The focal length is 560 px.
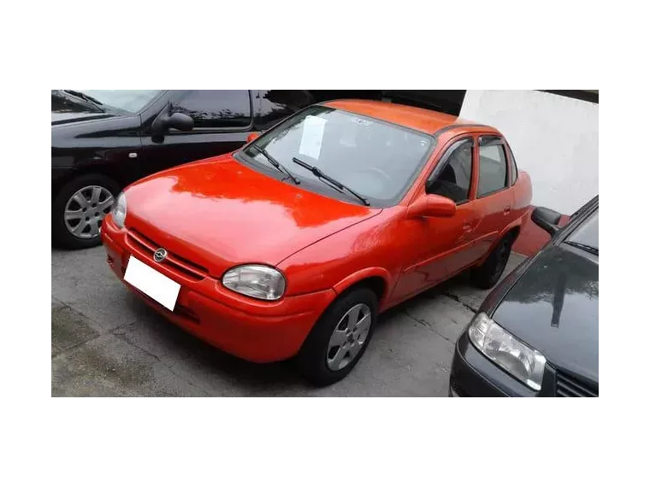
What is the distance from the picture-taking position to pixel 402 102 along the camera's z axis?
6926 mm

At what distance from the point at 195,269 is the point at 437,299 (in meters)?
2.60

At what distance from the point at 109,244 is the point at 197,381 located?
100 cm

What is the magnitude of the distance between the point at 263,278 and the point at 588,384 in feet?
5.16

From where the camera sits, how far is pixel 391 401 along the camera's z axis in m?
3.30

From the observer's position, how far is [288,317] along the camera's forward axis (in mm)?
2846

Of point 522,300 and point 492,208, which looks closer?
point 522,300

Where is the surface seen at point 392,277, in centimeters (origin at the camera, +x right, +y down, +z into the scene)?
(42, 21, 347)

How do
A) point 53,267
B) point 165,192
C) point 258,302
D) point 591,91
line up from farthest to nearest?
point 591,91, point 53,267, point 165,192, point 258,302

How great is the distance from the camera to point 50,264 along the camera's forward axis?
4129 mm

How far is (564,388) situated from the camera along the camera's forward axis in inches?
96.8

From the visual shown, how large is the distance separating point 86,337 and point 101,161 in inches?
63.3

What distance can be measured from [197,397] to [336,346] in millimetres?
826

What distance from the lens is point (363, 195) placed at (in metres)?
3.55

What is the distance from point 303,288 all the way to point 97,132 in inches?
99.2

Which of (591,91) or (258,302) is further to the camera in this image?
(591,91)

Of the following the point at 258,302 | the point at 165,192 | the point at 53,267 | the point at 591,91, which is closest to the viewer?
the point at 258,302

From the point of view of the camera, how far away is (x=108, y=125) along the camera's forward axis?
14.6 ft

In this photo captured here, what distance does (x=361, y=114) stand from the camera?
13.7 ft

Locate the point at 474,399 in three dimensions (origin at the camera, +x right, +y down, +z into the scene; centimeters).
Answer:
(71, 74, 264)

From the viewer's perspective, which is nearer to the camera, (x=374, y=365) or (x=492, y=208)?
(x=374, y=365)

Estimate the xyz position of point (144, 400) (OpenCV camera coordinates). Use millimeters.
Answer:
(-943, 822, 2912)

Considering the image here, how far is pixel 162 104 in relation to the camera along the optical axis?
4766mm
